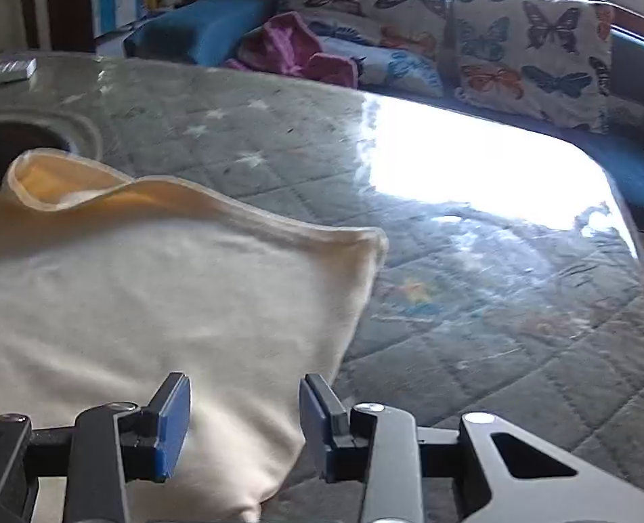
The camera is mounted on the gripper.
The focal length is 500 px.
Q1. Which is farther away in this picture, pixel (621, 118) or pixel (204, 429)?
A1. Probably pixel (621, 118).

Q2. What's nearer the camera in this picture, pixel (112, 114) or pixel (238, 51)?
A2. The nearer one is pixel (112, 114).

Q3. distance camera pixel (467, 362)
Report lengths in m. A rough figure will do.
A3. About 0.27 m.

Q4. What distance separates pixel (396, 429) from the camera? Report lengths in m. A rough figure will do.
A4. It's roughly 0.09 m from the lens.

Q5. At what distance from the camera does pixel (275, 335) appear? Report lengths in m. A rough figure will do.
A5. Its depth is about 0.26 m.

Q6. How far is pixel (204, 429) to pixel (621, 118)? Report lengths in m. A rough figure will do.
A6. It's about 1.99 m.

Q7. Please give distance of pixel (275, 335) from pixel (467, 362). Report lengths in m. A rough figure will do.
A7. Best guess: 0.11 m.

